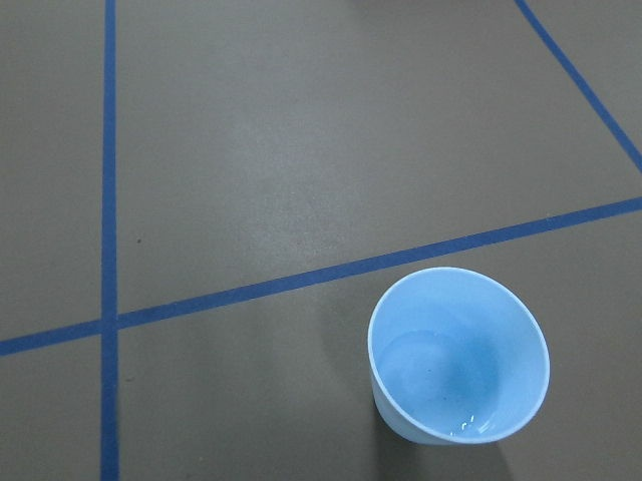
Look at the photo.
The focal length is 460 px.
the camera and the spot at pixel (323, 370) less than 50 centimetres apart? Reply YES or NO.

YES

the camera and the spot at pixel (77, 69) less than 100 centimetres apart? Reply YES or NO.

YES

the camera and the spot at pixel (342, 268) less than 70 centimetres apart? Reply YES or NO.

YES

the camera and the spot at pixel (525, 343) less than 12 centimetres apart? Reply YES or NO.

NO

the camera and the spot at pixel (515, 138) less than 62 centimetres apart? Reply YES or NO.

YES

